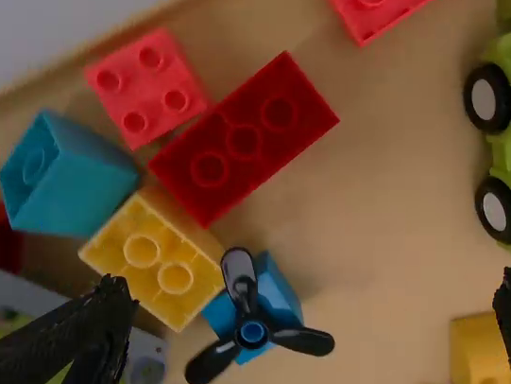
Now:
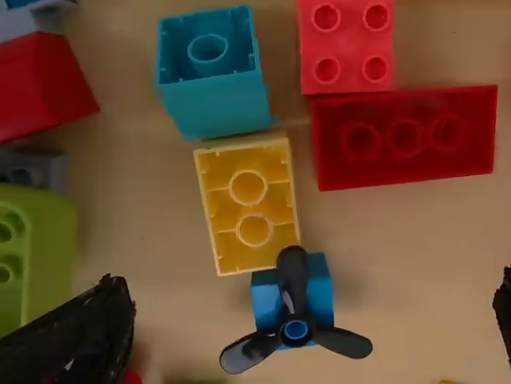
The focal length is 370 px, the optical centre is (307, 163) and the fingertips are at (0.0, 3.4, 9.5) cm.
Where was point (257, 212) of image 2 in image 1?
[166, 262]
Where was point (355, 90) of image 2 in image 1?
[169, 127]
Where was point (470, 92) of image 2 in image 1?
[270, 69]
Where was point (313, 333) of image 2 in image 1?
[269, 334]
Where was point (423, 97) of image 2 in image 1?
[236, 98]
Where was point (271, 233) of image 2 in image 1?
[191, 271]
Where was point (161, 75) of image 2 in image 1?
[10, 213]
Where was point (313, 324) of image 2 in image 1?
[269, 325]
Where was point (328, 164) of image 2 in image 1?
[194, 202]
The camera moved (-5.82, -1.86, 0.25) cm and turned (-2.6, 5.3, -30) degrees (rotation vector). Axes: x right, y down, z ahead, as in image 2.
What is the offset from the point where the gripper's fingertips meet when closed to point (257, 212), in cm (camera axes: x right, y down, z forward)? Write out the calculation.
Same point in image 1: (166, 262)
Lens distortion: small
With the camera's turn undone = (166, 262) rotated by (2.6, -5.3, 30) degrees = (100, 153)
Parallax in x = 100 - 257 = -157 px
Pixels from centre = 100 - 307 = -207 px
Depth = (focal length × move right - pixels from centre × move ahead) / parallax = (370 × (-5.82) - (-207) × 0.25) / (-157) = (-2153.4 - (-51.75)) / (-157) = -2101.65 / (-157) = 13.4 cm
Right of the camera = (x - centre x) × depth / focal length = (257 - 307) × 13.4 / 370 = -1.8 cm
Down from the camera = (y - centre y) × depth / focal length = (212 - 163) × 13.4 / 370 = 1.8 cm
Offset = (right, down, depth) - fingertips = (-1.8, 1.8, 13.4) - (0.0, 3.4, 9.5) = (-1.8, -1.6, 3.9) cm
Would closing now pinch that exact spot? no
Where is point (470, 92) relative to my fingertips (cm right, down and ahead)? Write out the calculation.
Same point in image 1: (270, 69)
Lens distortion: small
With the camera's turn undone = (270, 69) rotated by (2.6, -5.3, 30) degrees = (294, 36)
Parallax in x = 294 - 470 = -176 px
Pixels from centre = 294 - 307 = -13 px
Depth = (focal length × move right - pixels from centre × move ahead) / parallax = (370 × (-5.82) - (-13) × 0.25) / (-176) = (-2153.4 - (-3.25)) / (-176) = -2150.15 / (-176) = 12.2 cm
Right of the camera = (x - centre x) × depth / focal length = (470 - 307) × 12.2 / 370 = 5.4 cm
Down from the camera = (y - centre y) × depth / focal length = (92 - 163) × 12.2 / 370 = -2.3 cm
Offset = (right, down, depth) - fingertips = (5.4, -2.3, 12.2) - (0.0, 3.4, 9.5) = (5.4, -5.7, 2.7) cm
Would closing now pinch that exact spot? no
